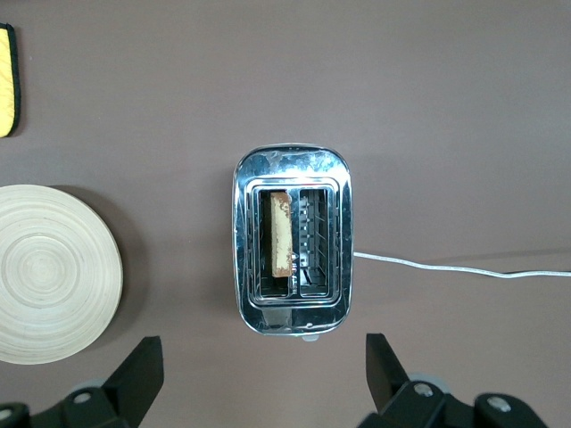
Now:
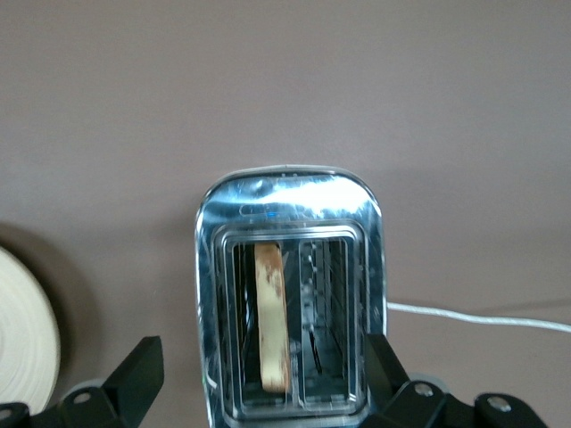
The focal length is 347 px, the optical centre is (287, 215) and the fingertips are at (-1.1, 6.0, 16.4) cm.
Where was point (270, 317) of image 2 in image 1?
[281, 228]
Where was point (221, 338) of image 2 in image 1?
[248, 250]
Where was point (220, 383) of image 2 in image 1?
[247, 278]
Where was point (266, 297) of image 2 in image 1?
[279, 217]
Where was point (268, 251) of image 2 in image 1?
[281, 193]
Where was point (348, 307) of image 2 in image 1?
[329, 232]
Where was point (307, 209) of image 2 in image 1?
[305, 169]
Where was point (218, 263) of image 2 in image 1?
[248, 203]
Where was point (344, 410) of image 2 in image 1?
[326, 300]
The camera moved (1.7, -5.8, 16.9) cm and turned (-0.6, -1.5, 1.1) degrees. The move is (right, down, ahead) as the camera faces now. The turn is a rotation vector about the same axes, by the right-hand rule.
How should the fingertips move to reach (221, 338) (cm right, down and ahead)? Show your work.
In image 1: (248, 250)
Lens distortion: small
Corrected for the turn = (248, 250) rotated by (0.6, 1.5, -1.1) degrees = (258, 247)
Parallax in y = 247 - 338 = -91 px
Pixels from centre = 247 - 215 = 32 px
Depth = (focal length · move down - pixels from centre · move ahead) / parallax = (347 · (-5.8) - 32 · 16.9) / (-91) = (-2012.6 - 540.8) / (-91) = -2553.4 / (-91) = 28.1 cm
Right of the camera = (x - centre x) · depth / focal length = (221 - 287) · 28.1 / 347 = -5.3 cm
Down from the camera = (y - centre y) · depth / focal length = (338 - 215) · 28.1 / 347 = 10.0 cm
From the fingertips = (right, down, depth) - fingertips = (-5.3, 10.0, 28.1) - (-1.1, 6.0, 16.4) = (-4.2, 4.0, 11.7) cm
Between the fingers? no
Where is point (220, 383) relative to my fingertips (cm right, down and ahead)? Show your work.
In image 1: (247, 278)
Lens distortion: small
Corrected for the turn = (247, 278) rotated by (0.6, 1.5, -1.1) degrees = (257, 275)
Parallax in y = 275 - 383 = -108 px
Pixels from centre = 275 - 215 = 60 px
Depth = (focal length · move down - pixels from centre · move ahead) / parallax = (347 · (-5.8) - 60 · 16.9) / (-108) = (-2012.6 - 1014) / (-108) = -3026.6 / (-108) = 28.0 cm
Right of the camera ≈ -5.5 cm
Down from the camera ≈ 13.8 cm
From the fingertips = (right, down, depth) - fingertips = (-5.5, 13.8, 28.0) - (-1.1, 6.0, 16.4) = (-4.4, 7.8, 11.6) cm
Between the fingers? no
